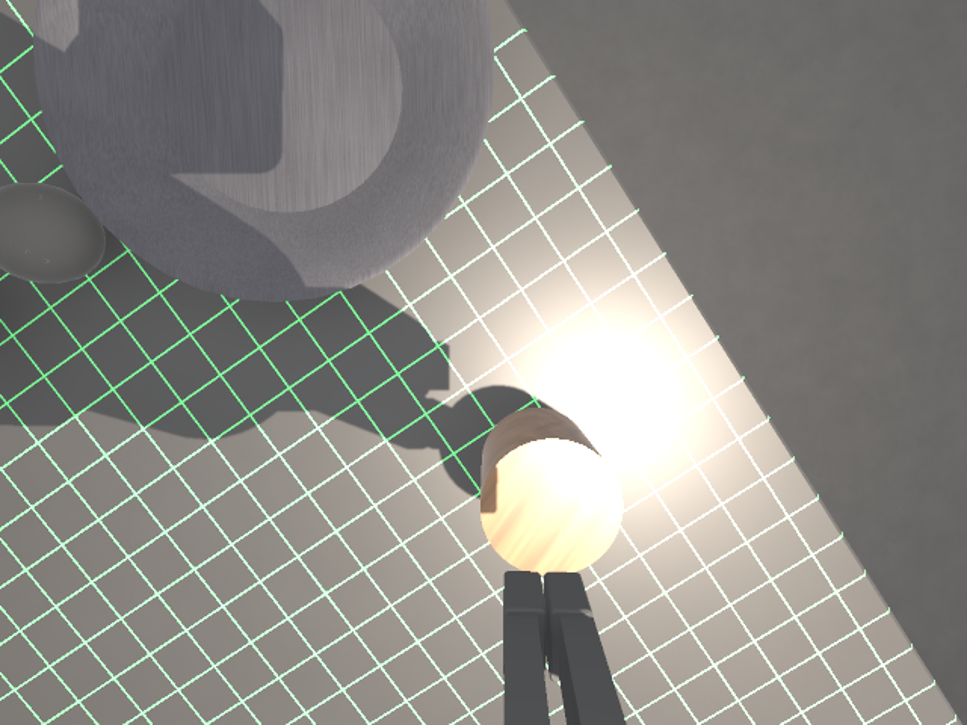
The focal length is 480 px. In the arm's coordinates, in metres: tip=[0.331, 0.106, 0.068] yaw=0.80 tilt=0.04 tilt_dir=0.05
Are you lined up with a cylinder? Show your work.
Cylinder: at (547, 493)
Spot straight below the gripper: (524, 512)
Gap right in the image ≈ 0.007 m
Gap up in the image ≈ 0.007 m
Image right, in the arm's axes = (cos(yaw), sin(yaw)) = (cos(0.80), sin(0.80)) = (0.697, 0.717)
Image up, in the arm's axes = (-sin(yaw), cos(yaw)) = (-0.717, 0.697)
Move = gap right × image right + gap up × image up = 0.007 × (0.697, 0.717) + 0.007 × (-0.717, 0.697) = (0.000, 0.010) m
New position = tip + move = (0.331, 0.106) + (0.000, 0.010) = (0.331, 0.116) m
Distance to move = √(0.000² + 0.010²) = 0.010 m
Lined up (within 0.02 m)? 0.010 < 0.02, so yes
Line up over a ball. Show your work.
Ball: at (47, 234)
Spot straight below the gripper: (524, 512)
Gap right in the image ≈ -0.182 m
Gap up in the image ≈ 0.100 m
Image right, in the arm's axes = (cos(yaw), sin(yaw)) = (cos(0.80), sin(0.80)) = (0.697, 0.717)
Image up, in the arm's axes = (-sin(yaw), cos(yaw)) = (-0.717, 0.697)
Move = gap right × image right + gap up × image up = -0.182 × (0.697, 0.717) + 0.100 × (-0.717, 0.697) = (-0.199, -0.061) m
New position = tip + move = (0.331, 0.106) + (-0.199, -0.061) = (0.132, 0.045) m
Distance to move = √((-0.199)² + (-0.061)²) = 0.208 m
Lined up already (within 0.02 m)? 0.208 ≥ 0.02, so no
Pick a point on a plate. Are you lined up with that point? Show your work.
Plate: at (266, 130)
Spot straight below the gripper: (524, 512)
Gap right in the image ≈ -0.109 m
Gap up in the image ≈ 0.148 m
Image right, in the arm's axes = (cos(yaw), sin(yaw)) = (cos(0.80), sin(0.80)) = (0.697, 0.717)
Image up, in the arm's axes = (-sin(yaw), cos(yaw)) = (-0.717, 0.697)
Move = gap right × image right + gap up × image up = -0.109 × (0.697, 0.717) + 0.148 × (-0.717, 0.697) = (-0.182, 0.025) m
New position = tip + move = (0.331, 0.106) + (-0.182, 0.025) = (0.149, 0.131) m
Distance to move = √((-0.182)² + 0.025²) = 0.184 m
Lined up (within 0.02 m)? 0.184 ≥ 0.02, so no
